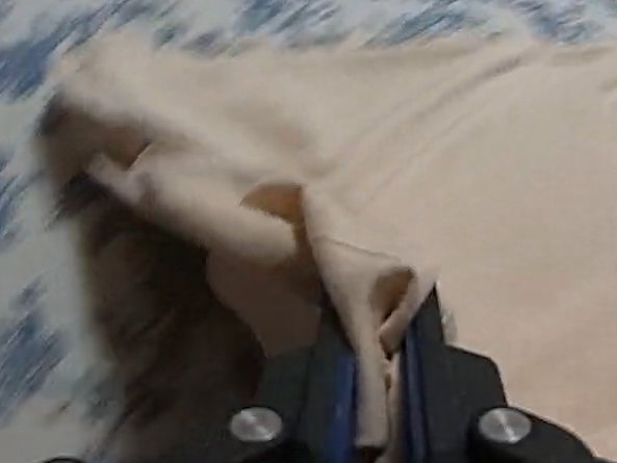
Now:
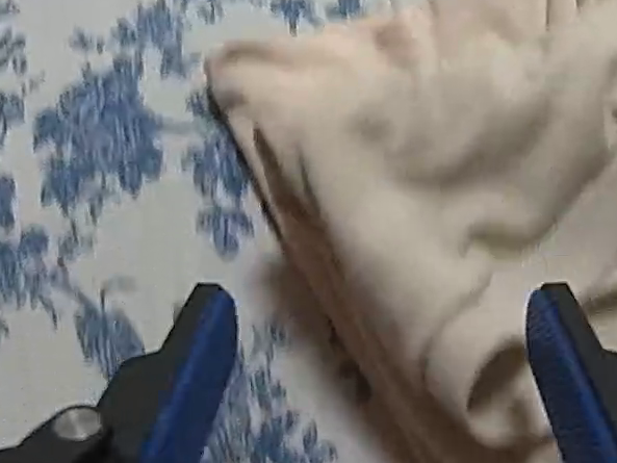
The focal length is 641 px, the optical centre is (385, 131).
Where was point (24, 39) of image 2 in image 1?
[338, 10]
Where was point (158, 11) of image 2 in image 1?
[421, 21]
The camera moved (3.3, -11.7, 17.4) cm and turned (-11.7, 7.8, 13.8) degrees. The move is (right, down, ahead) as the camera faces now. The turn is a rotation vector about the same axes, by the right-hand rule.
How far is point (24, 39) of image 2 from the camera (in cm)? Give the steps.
In image 1: (338, 10)
Lens distortion: too large to triangulate
Estimated depth ≈ 24.2 cm
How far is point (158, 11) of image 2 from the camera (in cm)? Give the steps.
In image 1: (421, 21)
Lens distortion: too large to triangulate
Estimated depth ≈ 26.2 cm
